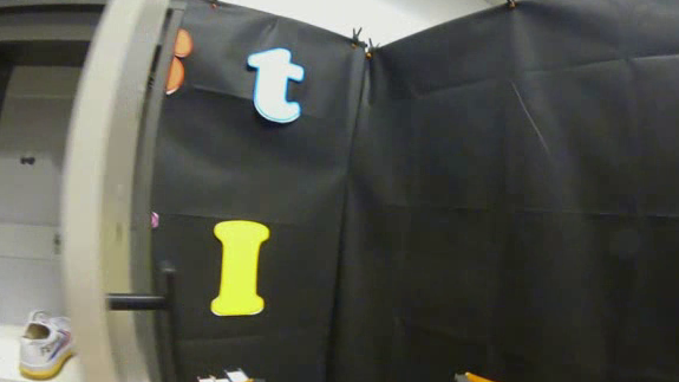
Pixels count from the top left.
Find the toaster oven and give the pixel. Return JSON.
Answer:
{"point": null}
